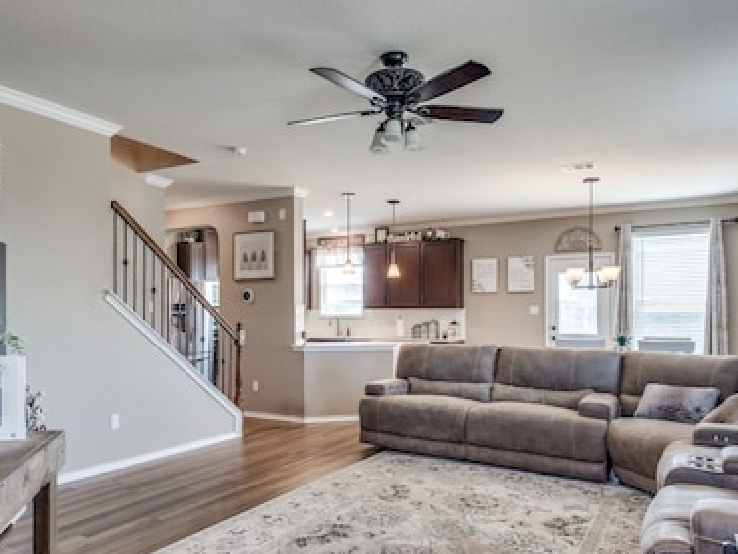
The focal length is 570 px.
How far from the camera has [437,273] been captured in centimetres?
858

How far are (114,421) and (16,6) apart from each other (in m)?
2.96

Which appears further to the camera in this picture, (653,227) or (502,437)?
(653,227)

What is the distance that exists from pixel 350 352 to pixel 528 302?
299 centimetres

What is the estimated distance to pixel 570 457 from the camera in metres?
4.29

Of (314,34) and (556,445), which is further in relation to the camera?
(556,445)

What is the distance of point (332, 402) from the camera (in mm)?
6492

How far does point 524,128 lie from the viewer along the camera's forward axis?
14.4 feet

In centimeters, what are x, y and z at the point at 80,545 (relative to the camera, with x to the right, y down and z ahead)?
(-155, 145, 294)

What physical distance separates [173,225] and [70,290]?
3.76 m

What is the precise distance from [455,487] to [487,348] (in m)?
1.83

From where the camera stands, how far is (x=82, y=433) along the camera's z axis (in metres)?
4.12

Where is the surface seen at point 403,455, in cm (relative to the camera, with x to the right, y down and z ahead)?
(31, 160, 496)

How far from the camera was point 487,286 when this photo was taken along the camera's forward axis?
27.7ft

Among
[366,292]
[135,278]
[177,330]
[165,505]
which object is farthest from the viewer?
[366,292]

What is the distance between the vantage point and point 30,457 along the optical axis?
3.76 feet

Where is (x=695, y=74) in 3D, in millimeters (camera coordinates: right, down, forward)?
(1931, -1187, 3456)

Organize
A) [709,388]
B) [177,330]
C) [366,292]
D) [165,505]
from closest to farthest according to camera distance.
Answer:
[165,505]
[709,388]
[177,330]
[366,292]

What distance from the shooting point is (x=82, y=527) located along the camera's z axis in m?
3.17

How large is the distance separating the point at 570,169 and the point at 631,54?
254 centimetres

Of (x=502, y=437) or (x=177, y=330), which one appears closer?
(x=502, y=437)

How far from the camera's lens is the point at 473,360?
552cm

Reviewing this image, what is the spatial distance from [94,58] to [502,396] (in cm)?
417
